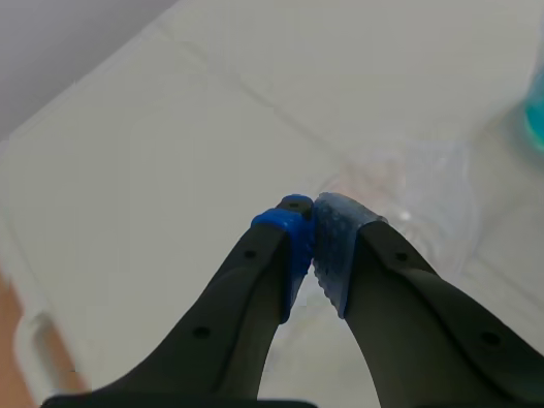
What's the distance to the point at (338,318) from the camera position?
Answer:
27.7 centimeters, roughly.
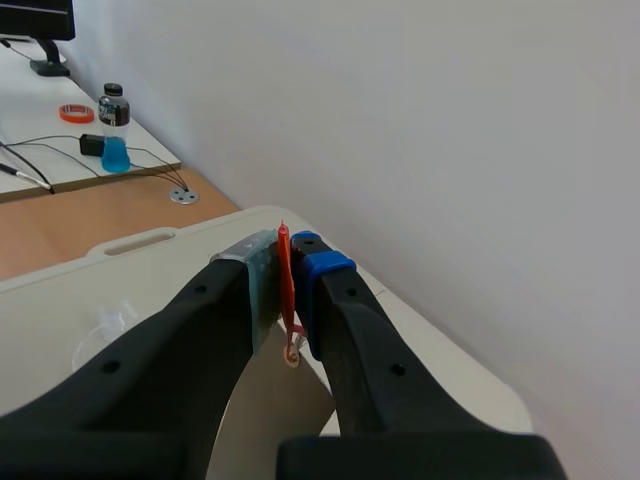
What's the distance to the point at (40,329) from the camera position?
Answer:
42.4 centimeters, roughly.
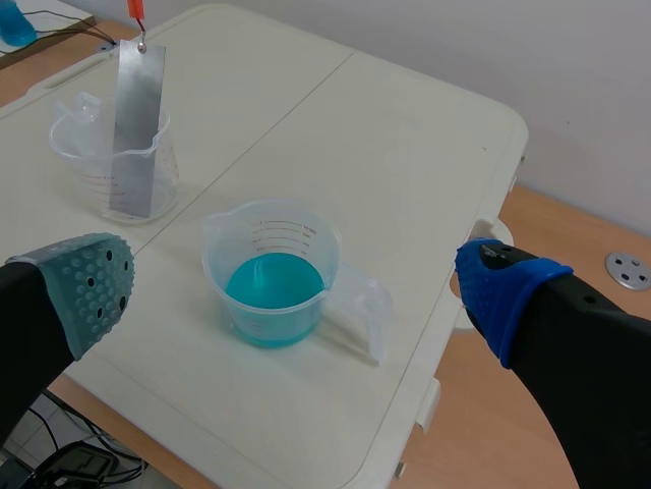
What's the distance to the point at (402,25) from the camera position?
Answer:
67.5 centimeters, roughly.
